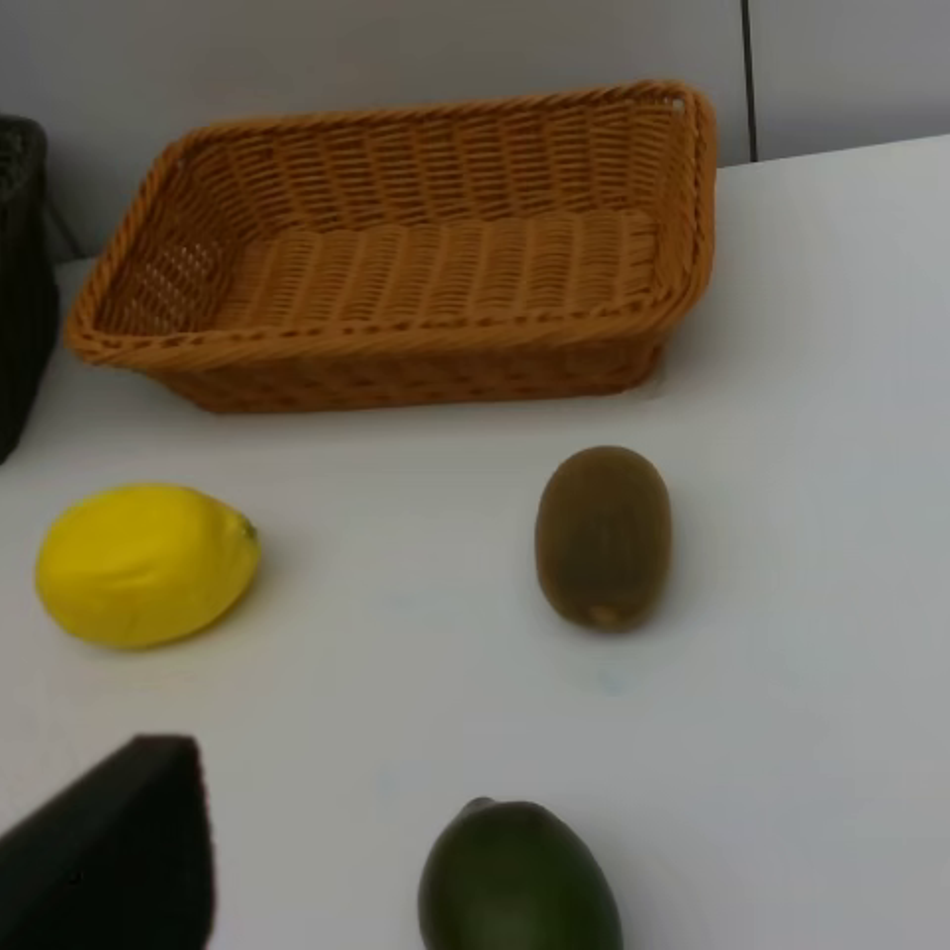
Is it accurate to tell a viewer of this photo that the dark green fruit at (513, 881) sits on the left side of the lemon? no
After the lemon and the dark green fruit at (513, 881) trade places, the lemon ends up on which side of where it started in the image, right or left? right
With a gradient filter shading the lower part of the frame, which of the lemon or the dark green fruit at (513, 881) receives heavier shading? the dark green fruit
